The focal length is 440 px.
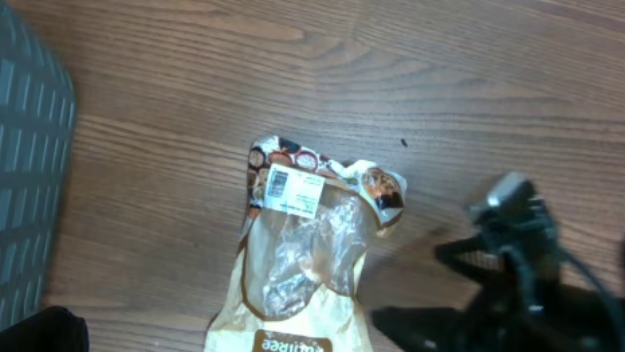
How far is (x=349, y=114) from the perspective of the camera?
0.416 metres

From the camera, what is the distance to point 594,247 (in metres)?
0.451

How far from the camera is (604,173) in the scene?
0.454 metres

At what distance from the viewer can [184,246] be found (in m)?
0.392

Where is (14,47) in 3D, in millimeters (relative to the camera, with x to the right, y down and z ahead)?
(-169, -73, 236)

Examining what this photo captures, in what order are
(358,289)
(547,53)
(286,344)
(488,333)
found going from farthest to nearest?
1. (547,53)
2. (358,289)
3. (286,344)
4. (488,333)

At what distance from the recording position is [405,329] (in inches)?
11.77

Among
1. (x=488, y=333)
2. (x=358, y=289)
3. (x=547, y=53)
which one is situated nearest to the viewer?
(x=488, y=333)

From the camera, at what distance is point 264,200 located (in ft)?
1.241

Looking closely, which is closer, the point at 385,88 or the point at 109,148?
the point at 109,148

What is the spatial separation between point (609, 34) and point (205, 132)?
1.374ft

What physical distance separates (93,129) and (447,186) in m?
0.335

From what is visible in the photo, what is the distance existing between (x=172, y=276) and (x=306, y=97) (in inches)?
8.10

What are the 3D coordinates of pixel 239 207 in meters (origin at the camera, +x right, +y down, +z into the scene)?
(-0.068, 0.029, 0.400)

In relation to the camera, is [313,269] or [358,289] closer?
[313,269]

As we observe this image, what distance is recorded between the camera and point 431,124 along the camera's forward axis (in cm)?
42.8

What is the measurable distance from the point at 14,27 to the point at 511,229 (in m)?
0.313

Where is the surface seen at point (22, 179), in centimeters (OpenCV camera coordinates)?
(-19.4, 0.2, 27.9)

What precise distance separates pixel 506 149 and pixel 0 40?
0.419m

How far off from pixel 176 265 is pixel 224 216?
0.062 meters

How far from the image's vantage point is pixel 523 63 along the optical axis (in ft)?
1.456

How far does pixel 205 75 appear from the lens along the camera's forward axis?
39.7 cm

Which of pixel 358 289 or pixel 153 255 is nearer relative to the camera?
pixel 153 255
